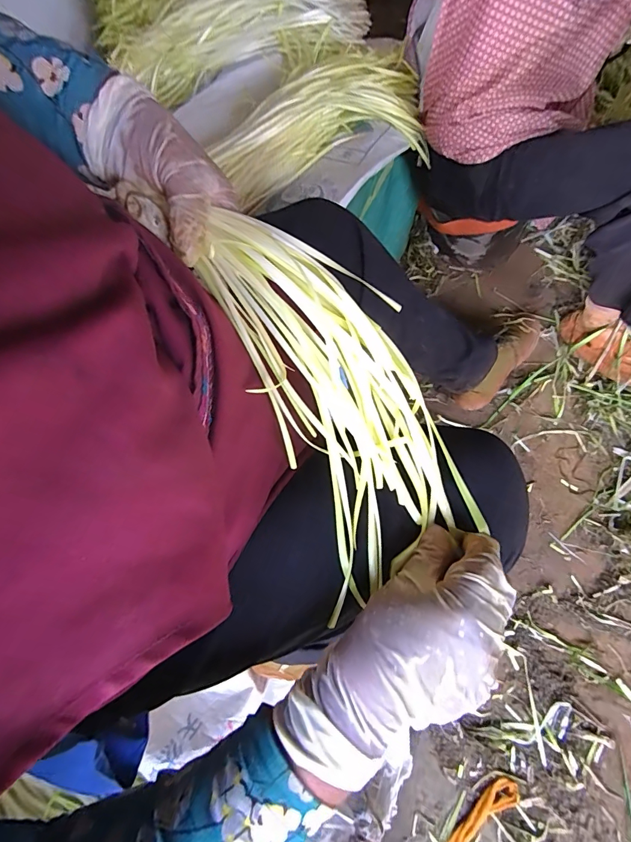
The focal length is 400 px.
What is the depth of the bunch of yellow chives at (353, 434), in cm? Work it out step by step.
Edges: (212, 208), (363, 604)
True size ≈ 30.3 cm
Size in pixels = sqrt((363 - 212)^2 + (604 - 208)^2) = 424 px
Depth = focal length * true size / size in pixels = 400 * 30.3 / 424 = 28.6 cm
